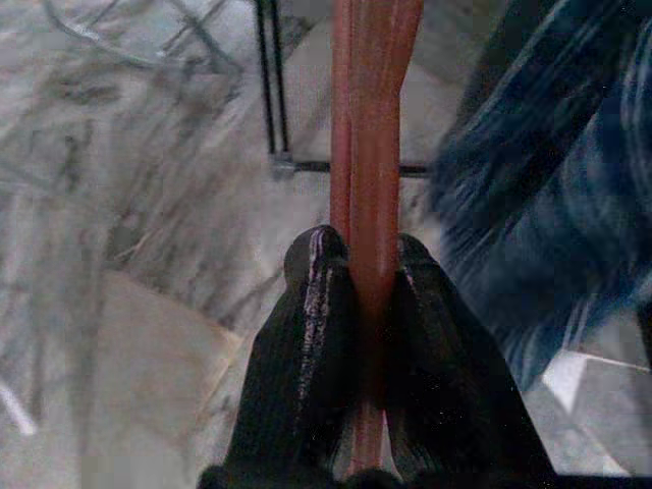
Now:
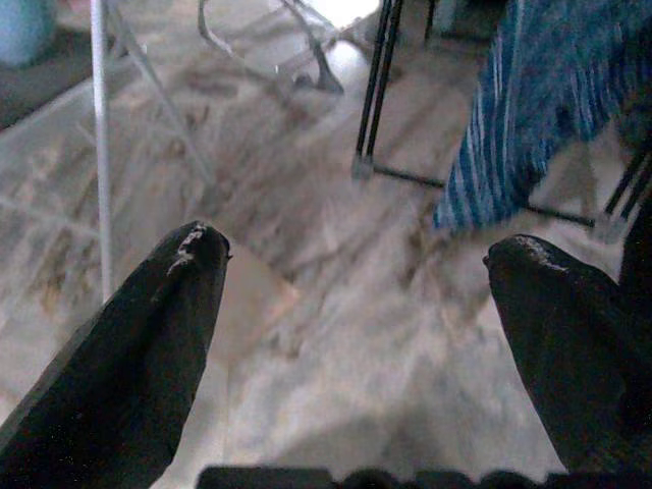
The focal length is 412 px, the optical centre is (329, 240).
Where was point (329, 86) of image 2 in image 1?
[224, 65]
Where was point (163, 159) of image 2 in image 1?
[50, 205]
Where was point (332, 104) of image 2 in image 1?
[233, 87]
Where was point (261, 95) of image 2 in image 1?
[149, 92]
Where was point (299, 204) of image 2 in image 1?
[220, 227]
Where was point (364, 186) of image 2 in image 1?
[289, 187]
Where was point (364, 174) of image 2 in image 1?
[286, 171]
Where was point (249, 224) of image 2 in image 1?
[168, 266]
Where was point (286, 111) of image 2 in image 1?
[183, 107]
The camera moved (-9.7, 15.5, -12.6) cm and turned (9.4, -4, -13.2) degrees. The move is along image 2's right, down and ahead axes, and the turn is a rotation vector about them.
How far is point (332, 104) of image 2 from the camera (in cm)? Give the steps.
In image 1: (233, 87)
Lens distortion: small
Without the rotation = (233, 87) rotated by (-9.4, 4, 13.2) degrees = (294, 147)
Shift in y = 147 - 104 = 43 px
Pixels from centre = 147 - 240 = -93 px
Depth = (focal length · move down - pixels from centre · move ahead) / shift = (412 · 15.5 - (-93) · (-12.6)) / 43 = (6386 - 1171.8) / 43 = 5214.2 / 43 = 121.3 cm
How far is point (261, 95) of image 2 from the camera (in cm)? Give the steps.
In image 1: (149, 92)
Lens distortion: small
Without the rotation = (149, 92) rotated by (-9.4, 4, 13.2) degrees = (218, 136)
Shift in x = 218 - 261 = -43 px
Pixels from centre = 218 - 329 = -111 px
Depth = (focal length · move right - pixels from centre · move ahead) / shift = (412 · (-9.7) - (-111) · (-12.6)) / (-43) = (-3996.4 - 1398.6) / (-43) = -5395 / (-43) = 125.5 cm
